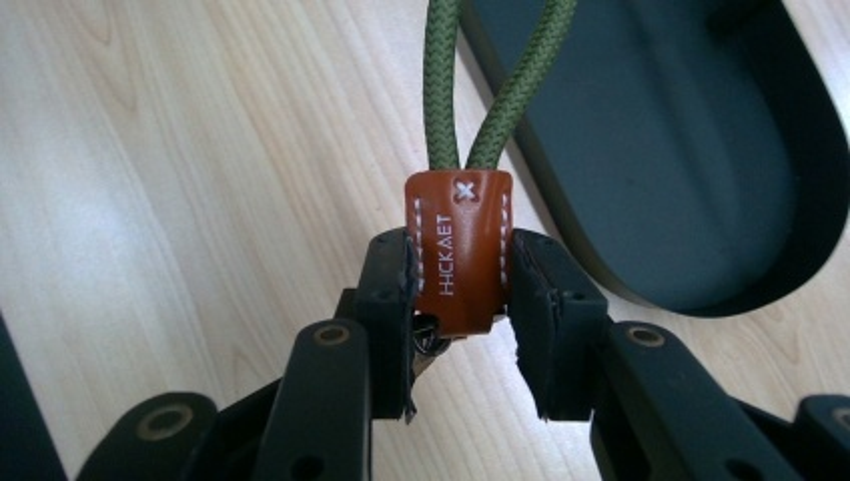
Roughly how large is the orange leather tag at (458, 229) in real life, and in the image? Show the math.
Physical size ~ 3.6 cm
Edges: (458, 171), (458, 335)
Apparent size = 335 - 171 = 164 px
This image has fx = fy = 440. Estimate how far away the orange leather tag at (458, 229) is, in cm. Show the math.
Depth = focal length * physical size / apparent size = 440 * 3.6 / 164 = 9.7 cm
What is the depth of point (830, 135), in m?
0.232
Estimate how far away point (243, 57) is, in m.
0.240
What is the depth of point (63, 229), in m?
0.227
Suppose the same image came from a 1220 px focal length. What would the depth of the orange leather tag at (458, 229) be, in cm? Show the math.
Depth = focal length * physical size / apparent size = 1220 * 3.6 / 164 = 26.8 cm
